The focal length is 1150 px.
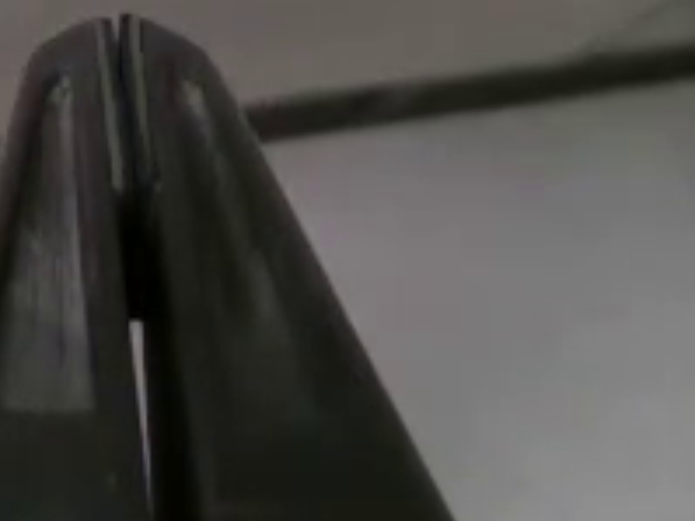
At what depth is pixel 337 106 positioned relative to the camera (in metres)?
1.15

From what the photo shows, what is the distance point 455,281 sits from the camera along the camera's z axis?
51.04 inches

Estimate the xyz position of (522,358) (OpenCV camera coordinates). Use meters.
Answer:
(0.173, 0.098, 1.320)

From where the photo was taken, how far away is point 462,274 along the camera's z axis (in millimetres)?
1299

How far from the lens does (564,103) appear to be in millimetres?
1373

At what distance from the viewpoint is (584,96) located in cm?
138.4

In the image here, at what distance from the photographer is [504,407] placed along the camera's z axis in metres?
1.30

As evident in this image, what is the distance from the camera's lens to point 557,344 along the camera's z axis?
4.397 feet

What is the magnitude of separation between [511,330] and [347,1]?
0.56m

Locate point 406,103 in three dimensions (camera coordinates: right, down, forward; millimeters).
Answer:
(57, -160, 1212)

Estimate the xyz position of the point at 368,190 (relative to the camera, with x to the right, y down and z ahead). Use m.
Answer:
(0.019, -0.075, 1.263)

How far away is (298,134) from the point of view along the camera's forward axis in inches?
48.18

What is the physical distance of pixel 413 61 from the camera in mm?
1057
